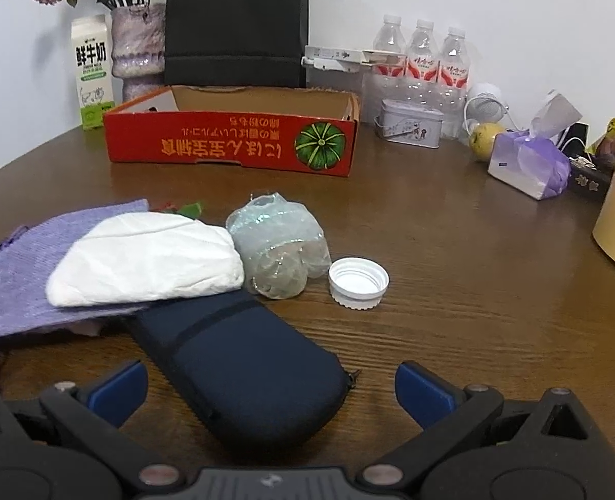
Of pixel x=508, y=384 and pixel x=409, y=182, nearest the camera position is pixel x=508, y=384.
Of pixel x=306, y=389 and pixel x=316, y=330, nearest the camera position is pixel x=306, y=389.
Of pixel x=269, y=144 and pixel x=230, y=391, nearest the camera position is pixel x=230, y=391.
